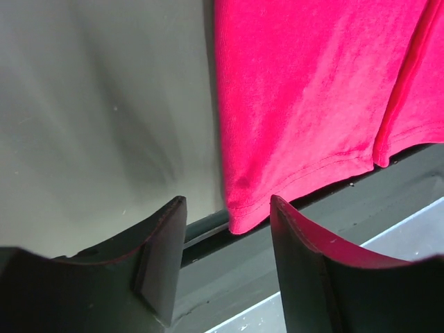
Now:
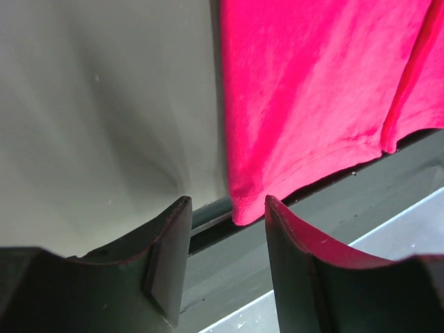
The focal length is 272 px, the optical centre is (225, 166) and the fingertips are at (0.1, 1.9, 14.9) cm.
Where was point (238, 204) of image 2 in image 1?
[234, 215]
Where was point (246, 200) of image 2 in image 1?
[241, 211]
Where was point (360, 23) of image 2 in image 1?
[346, 51]
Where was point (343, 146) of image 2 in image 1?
[335, 160]
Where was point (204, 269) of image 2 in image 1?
[208, 273]
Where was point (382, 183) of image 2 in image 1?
[381, 193]
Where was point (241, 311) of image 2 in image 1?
[244, 313]
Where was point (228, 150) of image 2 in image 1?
[224, 165]
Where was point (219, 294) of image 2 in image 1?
[223, 297]
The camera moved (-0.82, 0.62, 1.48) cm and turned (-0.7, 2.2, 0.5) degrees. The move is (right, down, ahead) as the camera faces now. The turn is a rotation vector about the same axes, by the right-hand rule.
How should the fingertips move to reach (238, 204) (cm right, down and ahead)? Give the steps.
Match in image 1: (234, 215)
Lens distortion: small
With the camera's turn undone = (234, 215) rotated by (0.7, -2.2, -0.5) degrees = (224, 212)
Disparity in x = 224 − 238 = -14 px
Pixels from centre = 224 − 225 = -1 px
Depth = (focal length × move right − pixels from centre × move ahead) ÷ disparity = (272 × (-0.82) − (-1) × 1.48) ÷ (-14) = (-223.04 − (-1.48)) ÷ (-14) = -221.56 ÷ (-14) = 15.8 cm
Right of the camera = (x − centre x) × depth ÷ focal length = (238 − 225) × 15.8 ÷ 272 = 0.8 cm
Down from the camera = (y − centre y) × depth ÷ focal length = (204 − 166) × 15.8 ÷ 272 = 2.2 cm
From the fingertips = (right, down, depth) − fingertips = (0.8, 2.2, 15.8) − (0.1, 1.9, 14.9) = (0.7, 0.3, 0.9) cm
Between the fingers? yes
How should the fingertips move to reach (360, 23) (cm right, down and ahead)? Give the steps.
Match in image 1: (346, 51)
Lens distortion: small
With the camera's turn undone = (346, 51) rotated by (0.7, -2.2, -0.5) degrees = (333, 48)
Disparity in x = 333 − 360 = -27 px
Pixels from centre = 333 − 225 = 108 px
Depth = (focal length × move right − pixels from centre × move ahead) ÷ disparity = (272 × (-0.82) − 108 × 1.48) ÷ (-27) = (-223.04 − 159.84) ÷ (-27) = -382.88 ÷ (-27) = 14.2 cm
Right of the camera = (x − centre x) × depth ÷ focal length = (360 − 225) × 14.2 ÷ 272 = 7.0 cm
Down from the camera = (y − centre y) × depth ÷ focal length = (23 − 166) × 14.2 ÷ 272 = -7.5 cm
From the fingertips = (right, down, depth) − fingertips = (7.0, -7.5, 14.2) − (0.1, 1.9, 14.9) = (6.9, -9.4, -0.7) cm
Between the fingers? no
